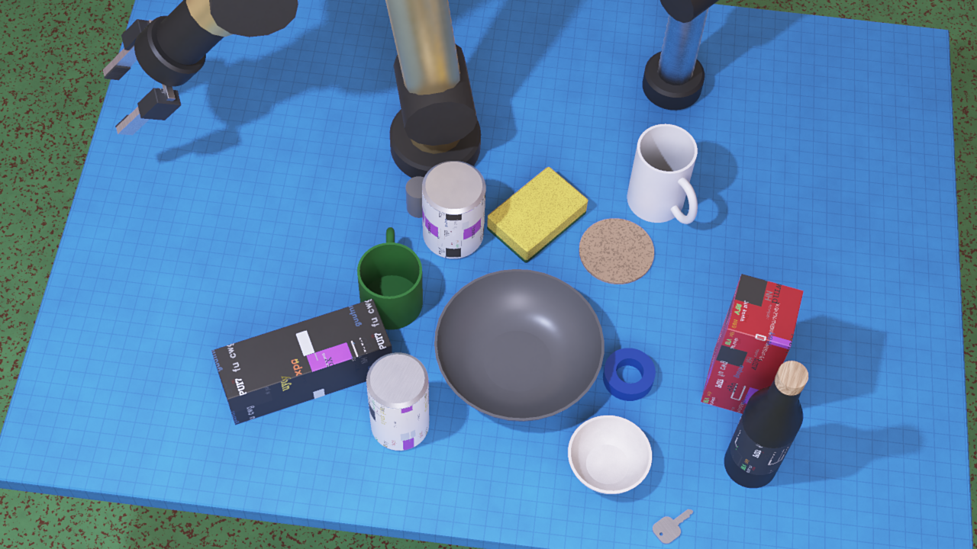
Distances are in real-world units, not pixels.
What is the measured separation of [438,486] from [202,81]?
2.087 ft

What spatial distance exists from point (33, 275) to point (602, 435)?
4.862 ft

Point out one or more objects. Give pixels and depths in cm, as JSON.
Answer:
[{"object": "can", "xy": [453, 209], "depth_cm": 167.8}, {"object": "mug", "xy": [391, 280], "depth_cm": 175.1}]

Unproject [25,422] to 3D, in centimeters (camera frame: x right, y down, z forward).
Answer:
(-52.2, 16.7, 165.1)

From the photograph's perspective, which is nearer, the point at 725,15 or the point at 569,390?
the point at 569,390

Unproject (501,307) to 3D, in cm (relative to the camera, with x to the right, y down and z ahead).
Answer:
(1.5, 3.9, 172.5)

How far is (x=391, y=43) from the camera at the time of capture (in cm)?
193.2

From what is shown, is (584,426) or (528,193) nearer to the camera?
(584,426)

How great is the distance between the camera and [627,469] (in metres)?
1.639

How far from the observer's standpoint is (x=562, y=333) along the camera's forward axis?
1.714 meters

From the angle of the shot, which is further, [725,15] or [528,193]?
[725,15]

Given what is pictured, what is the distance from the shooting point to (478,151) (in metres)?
1.833

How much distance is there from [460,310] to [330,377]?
0.173 metres

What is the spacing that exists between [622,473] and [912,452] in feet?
1.095

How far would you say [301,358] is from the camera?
162.2 centimetres

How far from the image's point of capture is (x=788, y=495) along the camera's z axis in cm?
163.4

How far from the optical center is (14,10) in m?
3.058

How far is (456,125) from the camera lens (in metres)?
1.736
